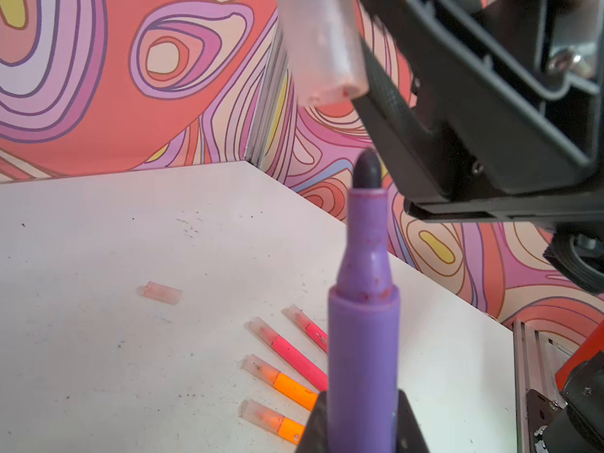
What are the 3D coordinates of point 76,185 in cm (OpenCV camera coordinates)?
(-32.0, -5.5, 53.6)

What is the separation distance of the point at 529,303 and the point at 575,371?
1.027 feet

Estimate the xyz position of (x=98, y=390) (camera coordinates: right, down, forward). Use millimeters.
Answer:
(-164, 128, 301)

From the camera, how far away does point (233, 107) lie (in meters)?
0.782

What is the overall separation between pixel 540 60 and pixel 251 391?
34.1 cm

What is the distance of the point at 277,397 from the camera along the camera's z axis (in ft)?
1.095

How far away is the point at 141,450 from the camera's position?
0.271m

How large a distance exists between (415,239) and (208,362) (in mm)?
504

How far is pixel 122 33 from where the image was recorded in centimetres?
55.2

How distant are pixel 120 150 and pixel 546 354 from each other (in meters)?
0.848

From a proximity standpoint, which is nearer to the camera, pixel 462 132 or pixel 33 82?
pixel 462 132

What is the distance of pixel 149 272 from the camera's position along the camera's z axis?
430mm

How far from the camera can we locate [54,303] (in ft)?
1.183

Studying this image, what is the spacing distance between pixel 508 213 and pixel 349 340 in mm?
64

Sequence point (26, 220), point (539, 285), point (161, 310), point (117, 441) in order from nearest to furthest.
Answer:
point (117, 441) → point (161, 310) → point (26, 220) → point (539, 285)

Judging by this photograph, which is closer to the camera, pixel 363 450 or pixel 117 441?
pixel 363 450

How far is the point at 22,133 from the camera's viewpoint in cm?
52.0

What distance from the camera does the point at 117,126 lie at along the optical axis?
60.9 cm

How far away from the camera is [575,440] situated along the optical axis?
303mm

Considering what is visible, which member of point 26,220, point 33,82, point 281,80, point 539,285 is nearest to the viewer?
point 26,220

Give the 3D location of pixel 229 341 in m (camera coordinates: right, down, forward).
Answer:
(-0.076, 0.119, 0.375)

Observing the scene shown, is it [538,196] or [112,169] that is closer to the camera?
[538,196]

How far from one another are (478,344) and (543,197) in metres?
0.522
